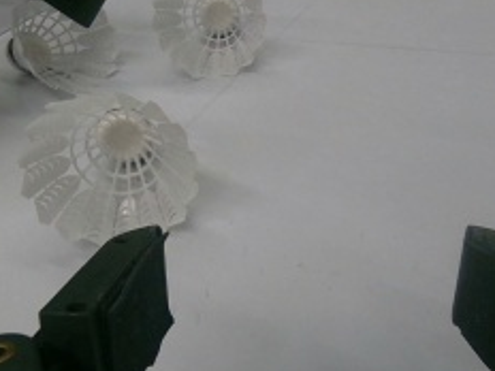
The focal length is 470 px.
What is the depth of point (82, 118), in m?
0.172
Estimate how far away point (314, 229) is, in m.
0.181
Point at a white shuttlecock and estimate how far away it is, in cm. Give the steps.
Pixel: (210, 20)
Endpoints: (158, 34), (263, 34)
Apparent size = 263 - 158 = 105 px
Real size ≈ 6.1 cm
Distance = focal length * real size / apparent size = 470 * 6.1 / 105 = 27.3 cm
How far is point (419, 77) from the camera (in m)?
0.250
